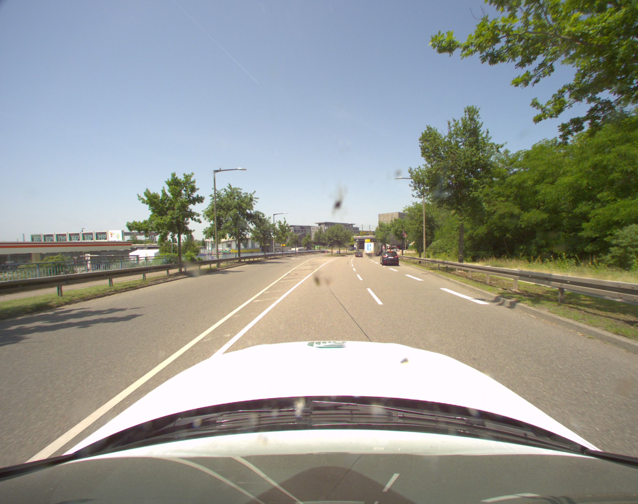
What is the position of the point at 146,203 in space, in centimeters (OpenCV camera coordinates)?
(-1038, -272, 1396)

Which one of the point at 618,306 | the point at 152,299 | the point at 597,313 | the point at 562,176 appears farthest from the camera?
the point at 562,176

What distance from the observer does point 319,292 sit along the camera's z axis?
9001mm

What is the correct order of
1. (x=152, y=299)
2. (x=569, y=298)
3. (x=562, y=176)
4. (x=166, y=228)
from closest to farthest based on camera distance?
(x=569, y=298), (x=152, y=299), (x=166, y=228), (x=562, y=176)

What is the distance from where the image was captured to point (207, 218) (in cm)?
2980

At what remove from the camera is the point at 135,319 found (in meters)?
5.50

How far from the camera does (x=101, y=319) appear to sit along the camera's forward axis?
218 inches

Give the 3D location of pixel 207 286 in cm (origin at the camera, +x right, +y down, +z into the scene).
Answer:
(-527, 161, 1089)

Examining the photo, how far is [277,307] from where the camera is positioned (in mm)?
6572

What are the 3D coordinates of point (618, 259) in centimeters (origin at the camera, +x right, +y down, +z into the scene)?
(1453, 41, 1176)

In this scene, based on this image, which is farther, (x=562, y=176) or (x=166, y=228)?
(x=562, y=176)

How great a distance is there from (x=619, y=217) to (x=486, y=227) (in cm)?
890

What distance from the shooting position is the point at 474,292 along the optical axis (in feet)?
28.9

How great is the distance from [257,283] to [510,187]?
21.7 meters

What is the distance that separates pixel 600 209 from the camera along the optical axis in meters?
12.7

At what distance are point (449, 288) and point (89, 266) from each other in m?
18.0

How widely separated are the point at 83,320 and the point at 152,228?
9.71 metres

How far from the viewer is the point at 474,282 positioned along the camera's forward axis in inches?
399

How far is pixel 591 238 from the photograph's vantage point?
621 inches

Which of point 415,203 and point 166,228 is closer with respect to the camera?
point 166,228

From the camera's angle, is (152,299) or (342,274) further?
(342,274)

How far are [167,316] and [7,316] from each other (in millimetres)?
3718

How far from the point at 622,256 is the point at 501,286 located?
857cm
